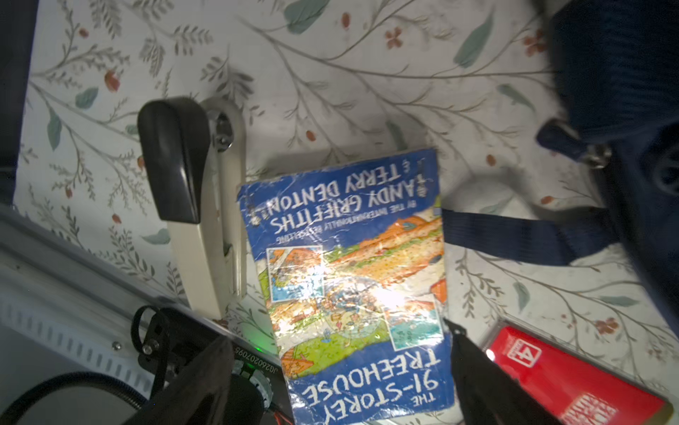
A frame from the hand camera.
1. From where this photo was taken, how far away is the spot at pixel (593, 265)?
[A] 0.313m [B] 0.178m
B
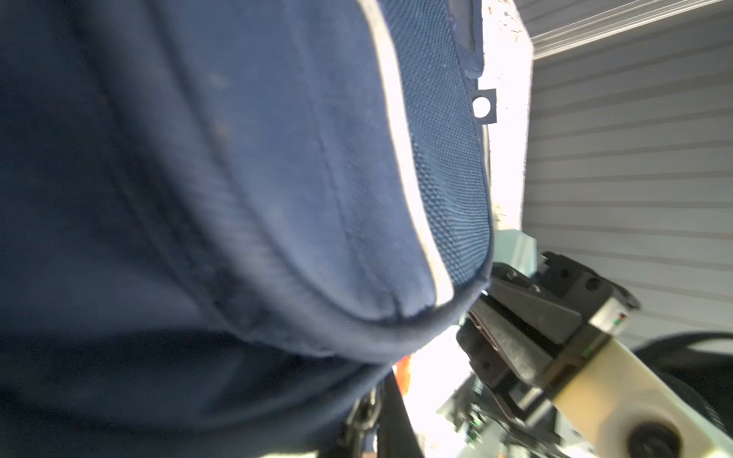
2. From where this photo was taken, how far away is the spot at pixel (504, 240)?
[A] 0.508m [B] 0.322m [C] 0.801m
A
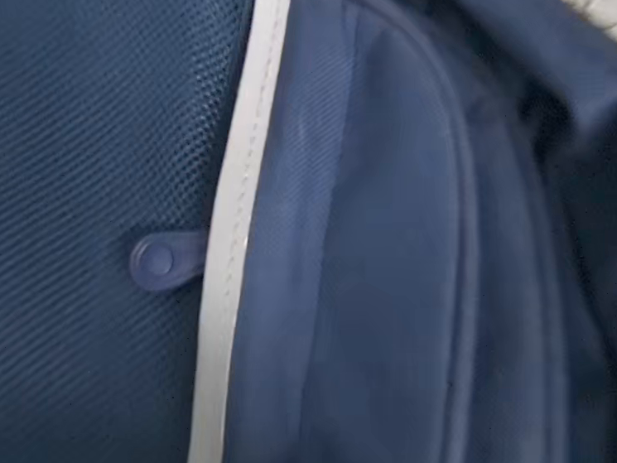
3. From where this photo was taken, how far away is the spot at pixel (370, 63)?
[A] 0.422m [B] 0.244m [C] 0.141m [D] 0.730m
C
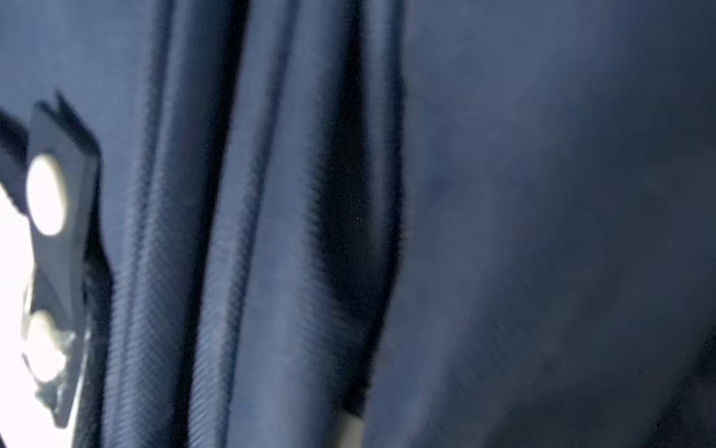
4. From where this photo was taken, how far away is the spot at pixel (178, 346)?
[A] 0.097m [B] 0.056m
A
